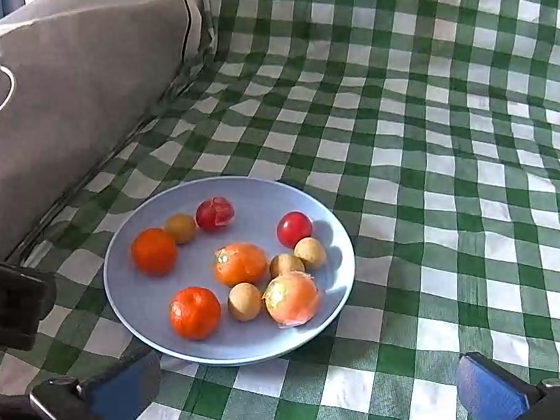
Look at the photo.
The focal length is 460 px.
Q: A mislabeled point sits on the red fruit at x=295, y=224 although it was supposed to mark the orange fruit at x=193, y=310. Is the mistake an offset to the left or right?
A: right
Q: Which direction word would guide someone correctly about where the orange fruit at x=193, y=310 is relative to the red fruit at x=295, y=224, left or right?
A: left
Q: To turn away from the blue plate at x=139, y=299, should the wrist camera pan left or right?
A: right
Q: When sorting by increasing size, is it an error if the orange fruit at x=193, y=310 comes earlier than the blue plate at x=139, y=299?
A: no
